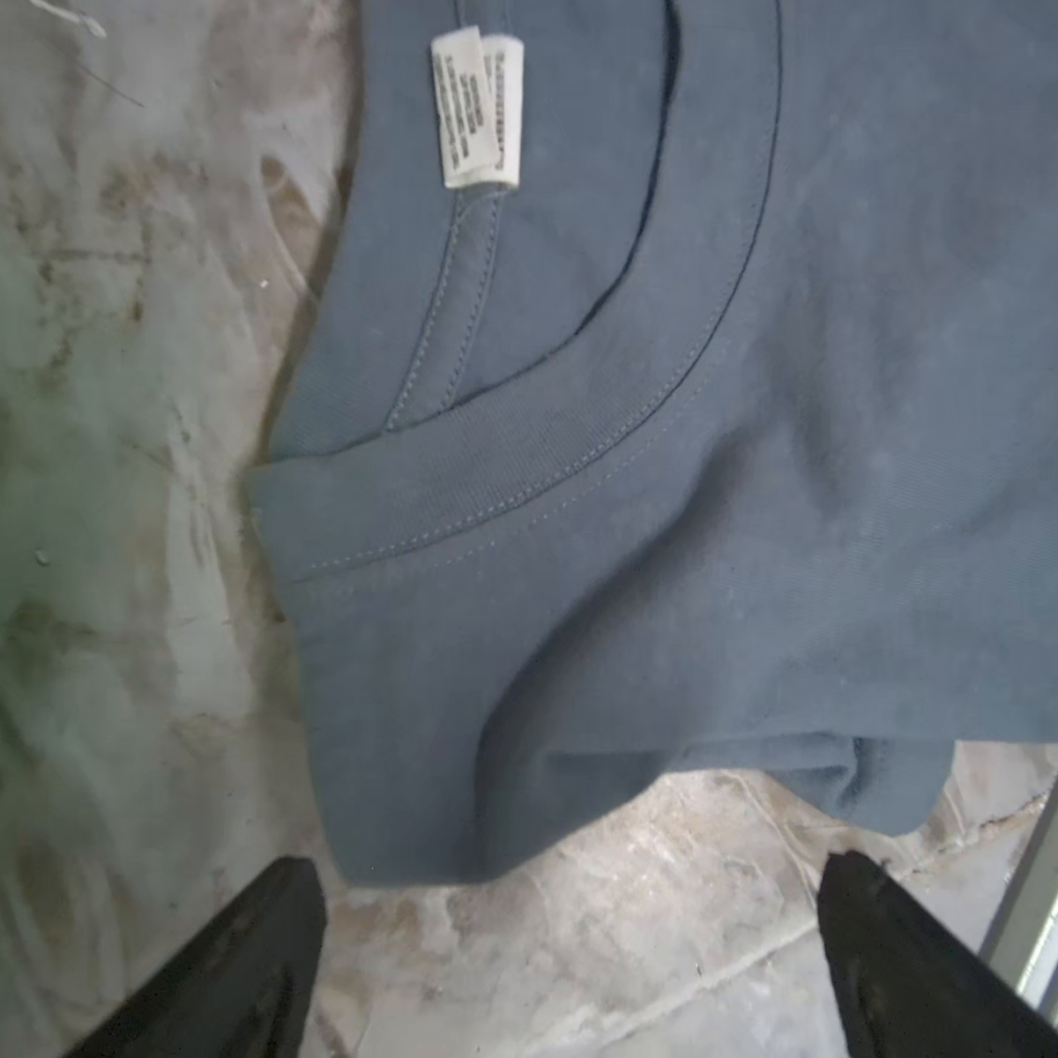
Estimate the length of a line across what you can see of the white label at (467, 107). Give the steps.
Actual size ≈ 1.9 cm
Edge pixels: (436, 108), (522, 106)
Size in pixels = √((522 - 436)² + (108 - 106)²) = 86 px
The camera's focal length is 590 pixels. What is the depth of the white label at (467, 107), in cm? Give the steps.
Distance from the camera = focal length × actual size / size in pixels = 590 × 1.9 / 86 = 13.0 cm
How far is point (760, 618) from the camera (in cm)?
13.1
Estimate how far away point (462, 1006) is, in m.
0.15
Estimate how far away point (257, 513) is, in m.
0.13
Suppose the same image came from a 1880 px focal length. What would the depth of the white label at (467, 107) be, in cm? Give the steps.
Distance from the camera = focal length × actual size / size in pixels = 1880 × 1.9 / 86 = 41.5 cm
